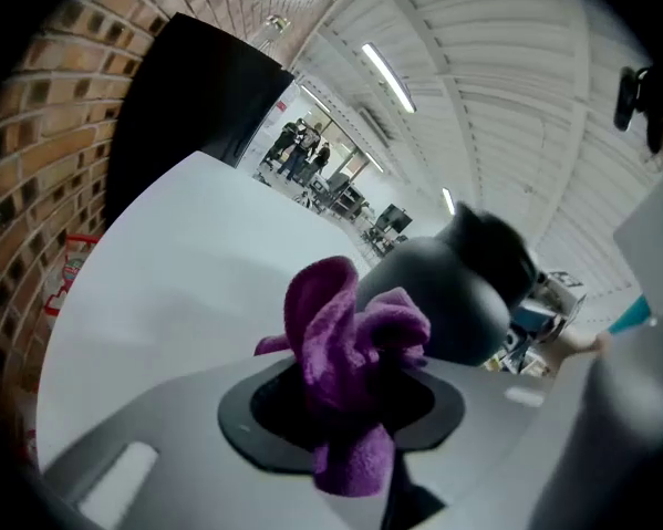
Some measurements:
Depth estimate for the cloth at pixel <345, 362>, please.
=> Around 7.8 cm
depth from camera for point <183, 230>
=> Around 16.1 cm
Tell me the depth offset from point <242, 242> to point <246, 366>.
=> Around -15.6 cm
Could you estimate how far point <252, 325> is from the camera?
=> Around 15.0 cm
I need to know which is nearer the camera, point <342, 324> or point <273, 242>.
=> Point <342, 324>
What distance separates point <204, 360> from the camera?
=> Around 9.8 cm
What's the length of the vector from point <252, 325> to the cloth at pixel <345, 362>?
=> Around 11.2 cm
